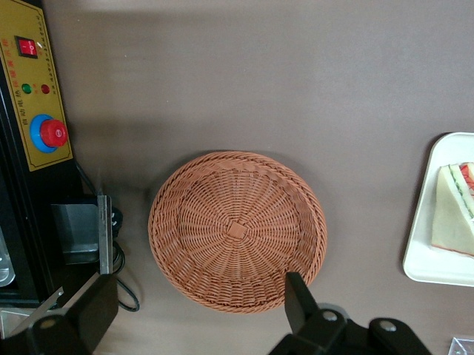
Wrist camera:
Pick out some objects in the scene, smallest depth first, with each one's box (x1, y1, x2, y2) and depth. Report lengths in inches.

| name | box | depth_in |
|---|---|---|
| black machine | [0, 0, 96, 307] | 16.6 |
| sandwich | [432, 163, 474, 256] | 17.1 |
| white rectangular plate | [404, 132, 474, 286] | 20.1 |
| round wicker basket | [148, 152, 327, 313] | 20.1 |

